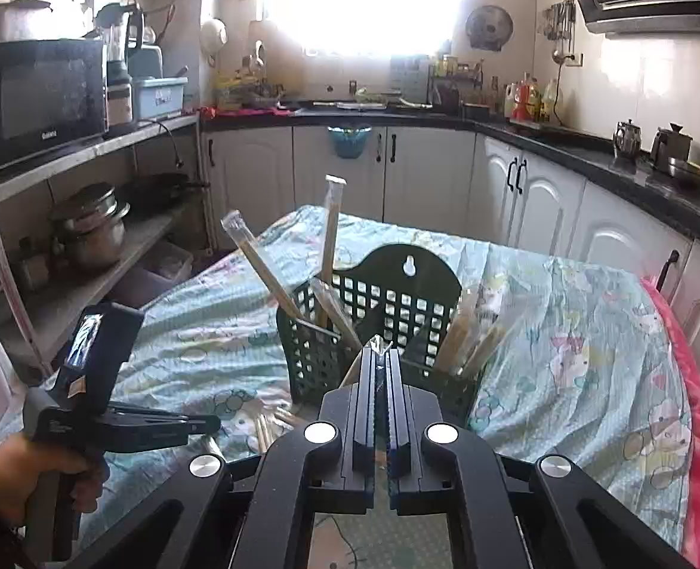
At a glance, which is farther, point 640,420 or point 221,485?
point 640,420

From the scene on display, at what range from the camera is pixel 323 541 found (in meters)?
0.227

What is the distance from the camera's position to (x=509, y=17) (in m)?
1.570

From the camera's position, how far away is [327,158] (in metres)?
1.528

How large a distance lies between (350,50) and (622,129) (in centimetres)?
151.6

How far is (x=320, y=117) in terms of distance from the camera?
56.63 inches

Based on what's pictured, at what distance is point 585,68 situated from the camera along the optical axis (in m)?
1.282

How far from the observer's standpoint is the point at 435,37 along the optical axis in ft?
5.685

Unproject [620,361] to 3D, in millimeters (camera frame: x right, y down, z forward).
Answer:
(343, 104, 370)

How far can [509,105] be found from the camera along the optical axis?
1.658 m

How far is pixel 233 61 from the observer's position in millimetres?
1712

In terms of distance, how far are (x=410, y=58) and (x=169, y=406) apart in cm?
206.6

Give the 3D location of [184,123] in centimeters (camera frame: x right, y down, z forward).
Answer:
(-67.6, -63.4, 126.4)

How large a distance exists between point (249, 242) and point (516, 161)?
1170 millimetres

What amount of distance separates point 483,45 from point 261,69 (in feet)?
4.129

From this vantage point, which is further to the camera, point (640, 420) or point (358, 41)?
point (358, 41)

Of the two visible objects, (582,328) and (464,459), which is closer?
(464,459)
